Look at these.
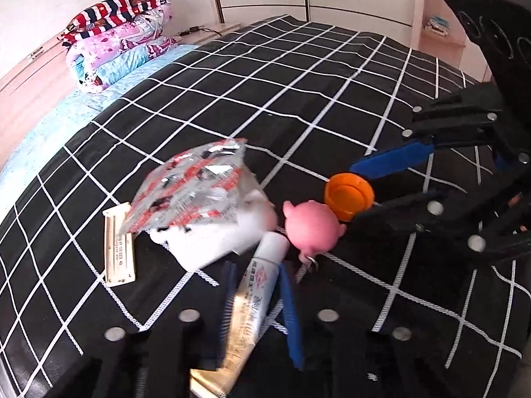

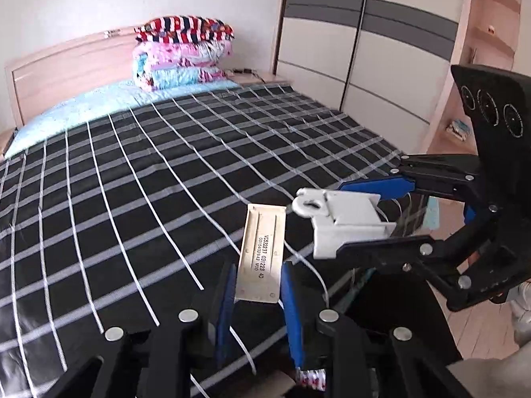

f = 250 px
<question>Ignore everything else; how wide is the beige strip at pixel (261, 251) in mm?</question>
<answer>23</answer>
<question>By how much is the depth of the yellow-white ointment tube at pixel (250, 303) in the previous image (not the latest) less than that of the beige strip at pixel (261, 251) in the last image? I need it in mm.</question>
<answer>23</answer>
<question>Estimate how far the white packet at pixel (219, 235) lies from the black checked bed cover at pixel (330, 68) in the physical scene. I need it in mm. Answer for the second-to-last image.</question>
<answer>251</answer>
